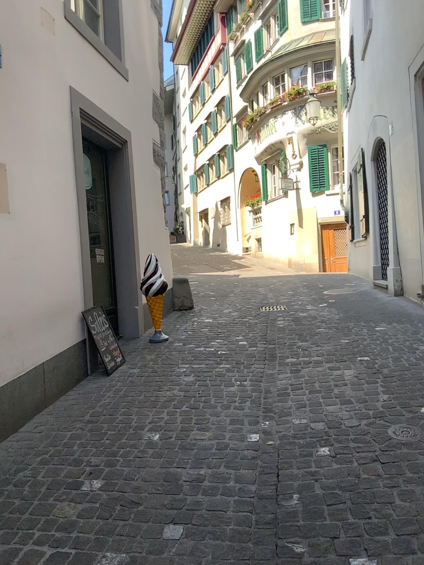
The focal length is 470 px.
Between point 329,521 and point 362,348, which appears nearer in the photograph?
point 329,521

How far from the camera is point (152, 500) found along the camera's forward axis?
2223mm

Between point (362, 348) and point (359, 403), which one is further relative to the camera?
point (362, 348)

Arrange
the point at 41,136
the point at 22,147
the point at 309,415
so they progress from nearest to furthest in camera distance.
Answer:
the point at 309,415
the point at 22,147
the point at 41,136

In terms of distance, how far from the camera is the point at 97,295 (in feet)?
14.9

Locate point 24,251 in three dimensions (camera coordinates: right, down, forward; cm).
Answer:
(-132, -21, 331)

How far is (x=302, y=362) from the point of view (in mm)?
4039

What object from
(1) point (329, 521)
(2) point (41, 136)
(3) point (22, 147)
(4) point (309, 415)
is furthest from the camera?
(2) point (41, 136)

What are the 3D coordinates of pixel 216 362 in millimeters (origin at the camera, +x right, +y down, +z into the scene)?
(32, 728, 4227)

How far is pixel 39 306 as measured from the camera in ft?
11.4

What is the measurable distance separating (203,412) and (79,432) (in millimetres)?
798

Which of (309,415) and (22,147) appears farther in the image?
(22,147)

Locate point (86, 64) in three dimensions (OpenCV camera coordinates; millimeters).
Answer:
(-1205, -2063, 4484)

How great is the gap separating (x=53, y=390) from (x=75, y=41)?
304cm

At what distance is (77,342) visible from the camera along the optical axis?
3.96 m

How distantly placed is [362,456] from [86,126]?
377cm

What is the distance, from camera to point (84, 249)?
4.18 metres

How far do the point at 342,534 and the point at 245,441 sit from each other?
89 centimetres

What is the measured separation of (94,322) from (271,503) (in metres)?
2.53

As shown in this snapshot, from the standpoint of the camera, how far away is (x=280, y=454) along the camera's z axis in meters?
2.55

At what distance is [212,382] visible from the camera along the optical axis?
3.72m

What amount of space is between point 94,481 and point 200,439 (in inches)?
25.7

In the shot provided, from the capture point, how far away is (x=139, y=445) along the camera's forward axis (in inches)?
108
